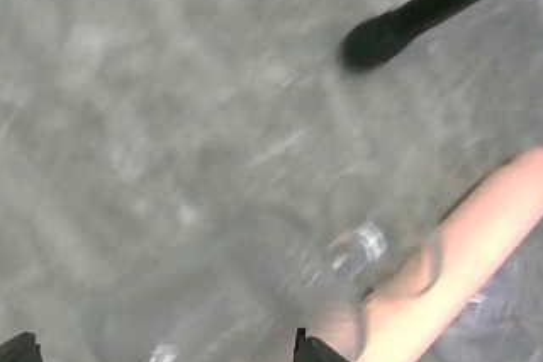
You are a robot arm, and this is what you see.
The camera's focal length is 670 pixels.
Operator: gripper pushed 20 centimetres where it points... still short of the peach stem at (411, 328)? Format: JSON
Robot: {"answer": false}
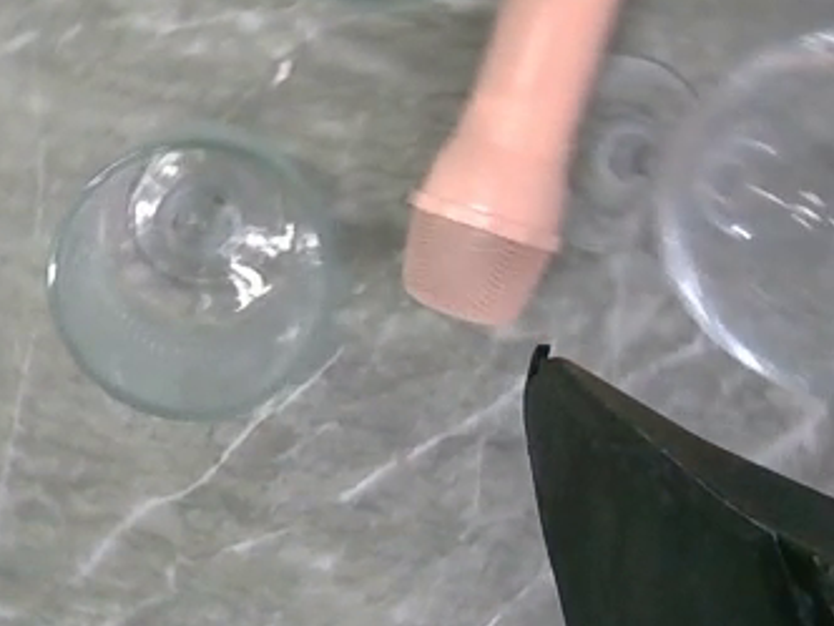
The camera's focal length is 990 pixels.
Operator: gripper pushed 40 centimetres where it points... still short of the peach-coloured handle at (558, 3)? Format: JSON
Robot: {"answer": false}
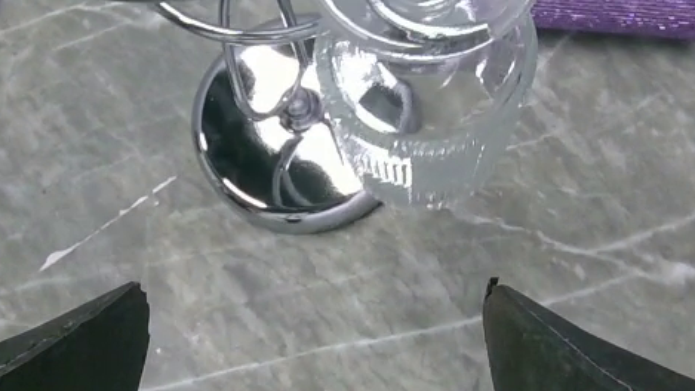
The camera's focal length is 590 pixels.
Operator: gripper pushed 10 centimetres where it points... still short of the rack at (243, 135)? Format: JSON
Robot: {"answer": true}
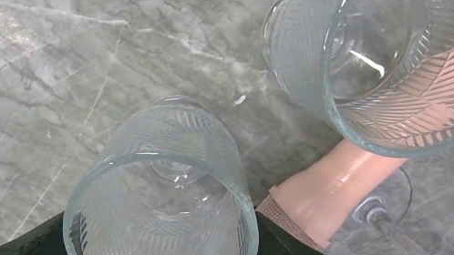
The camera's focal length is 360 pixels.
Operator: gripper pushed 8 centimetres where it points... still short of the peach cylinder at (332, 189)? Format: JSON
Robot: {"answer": false}
